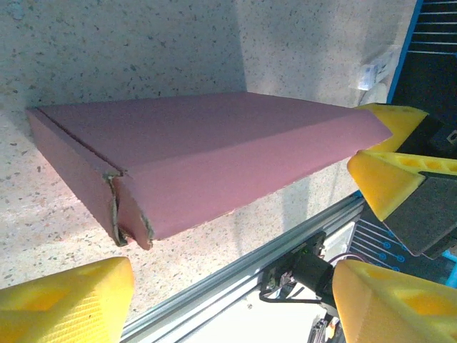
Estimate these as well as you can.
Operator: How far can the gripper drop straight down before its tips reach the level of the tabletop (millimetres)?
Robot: The drop is 161 millimetres.
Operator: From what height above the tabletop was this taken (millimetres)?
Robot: It's 209 millimetres up.
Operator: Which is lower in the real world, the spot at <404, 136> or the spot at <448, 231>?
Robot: The spot at <404, 136> is lower.
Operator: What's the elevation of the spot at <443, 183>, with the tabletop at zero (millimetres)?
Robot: It's 195 millimetres up.
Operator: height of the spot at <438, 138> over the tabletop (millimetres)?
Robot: Its height is 172 millimetres.
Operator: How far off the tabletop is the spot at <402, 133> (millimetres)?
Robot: It's 149 millimetres up.
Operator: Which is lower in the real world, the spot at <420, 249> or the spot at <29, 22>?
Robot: It's the spot at <29, 22>.
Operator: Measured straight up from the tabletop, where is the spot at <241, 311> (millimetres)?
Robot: Its height is 0 millimetres.
